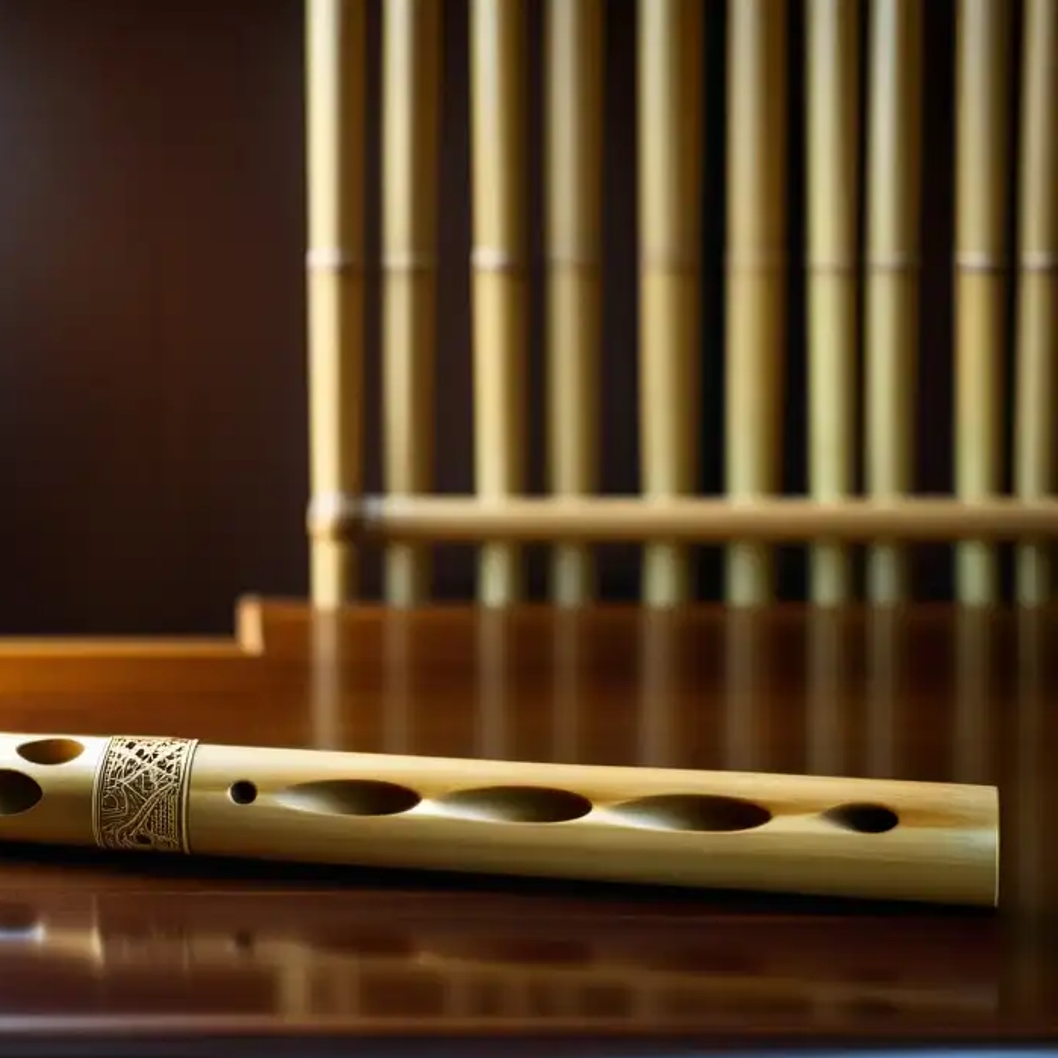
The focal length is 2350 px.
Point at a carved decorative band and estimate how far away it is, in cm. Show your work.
Position in the image: (144, 793)
Edge pixels: (132, 849), (156, 736)
Apparent size = √((156 − 132)² + (849 − 736)²) = 116 px
Real size ≈ 3.2 cm
Distance from the camera = focal length × real size ÷ apparent size = 2350 × 3.2 ÷ 116 = 64.8 cm
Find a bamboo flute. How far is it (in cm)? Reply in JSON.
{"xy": [285, 804], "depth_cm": 63.3}
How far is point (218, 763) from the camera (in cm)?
64.1
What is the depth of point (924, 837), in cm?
60.0
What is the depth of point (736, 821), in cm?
62.7
